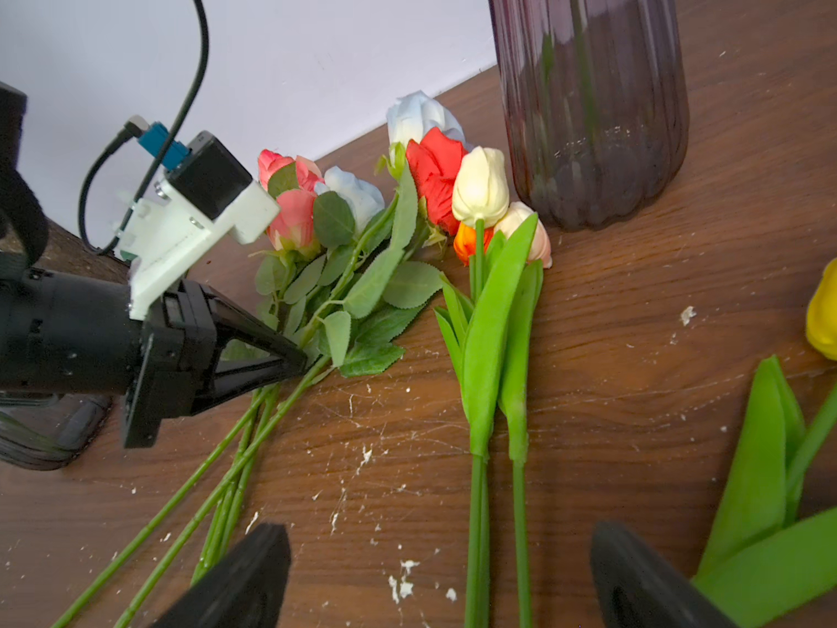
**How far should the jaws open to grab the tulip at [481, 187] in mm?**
Roughly 31 mm

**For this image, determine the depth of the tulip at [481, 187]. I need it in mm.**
Roughly 219 mm

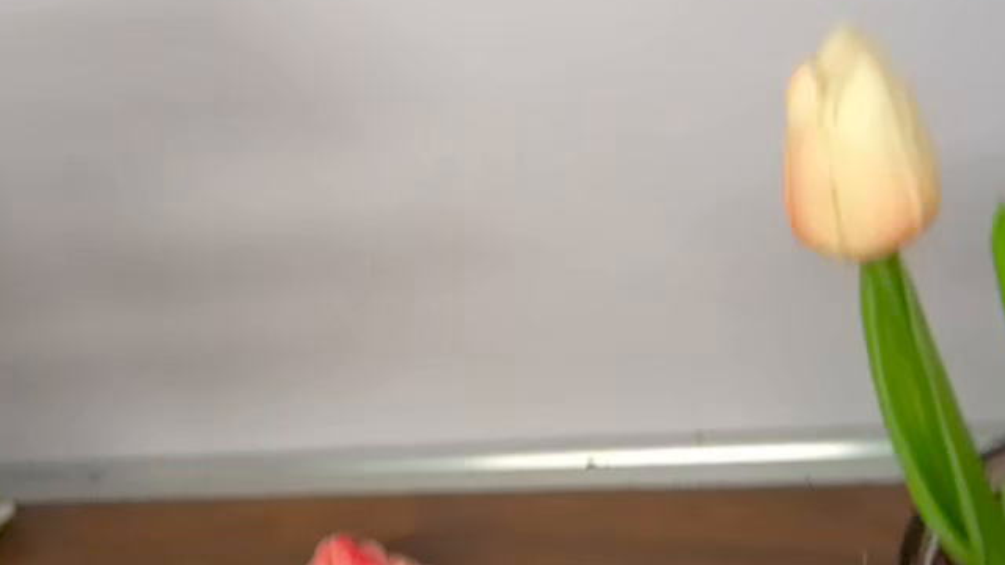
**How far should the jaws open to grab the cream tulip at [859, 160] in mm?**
Roughly 30 mm

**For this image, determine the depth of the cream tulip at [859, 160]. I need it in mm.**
Roughly 229 mm

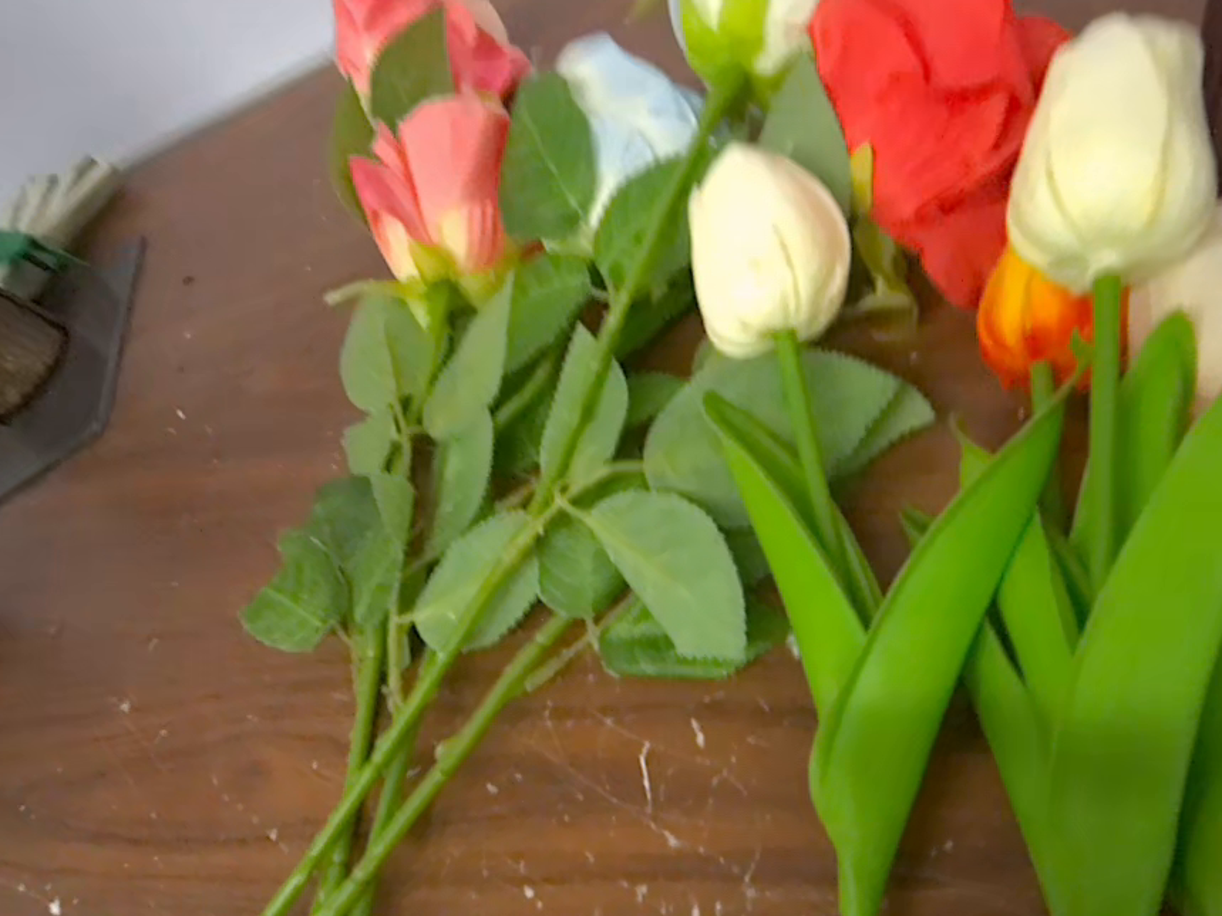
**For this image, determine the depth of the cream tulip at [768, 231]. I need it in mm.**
Roughly 220 mm

